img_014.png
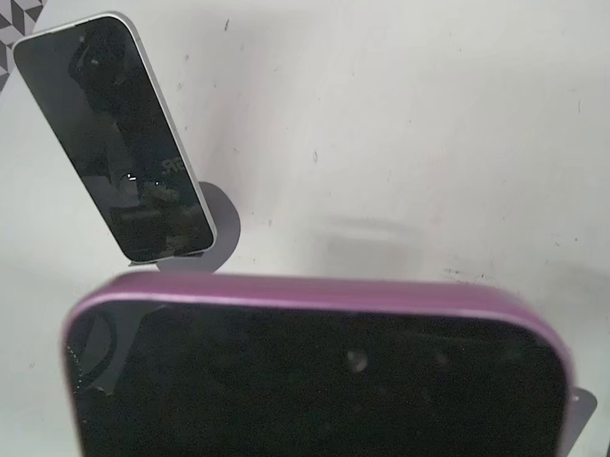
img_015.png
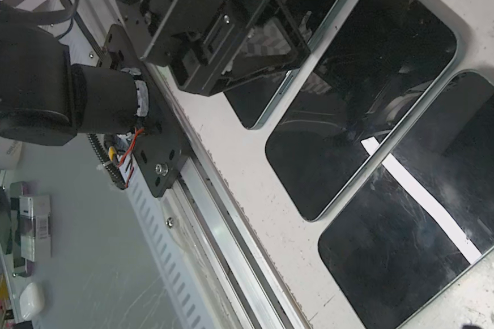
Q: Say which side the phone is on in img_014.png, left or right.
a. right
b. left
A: b
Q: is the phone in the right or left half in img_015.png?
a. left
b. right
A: b
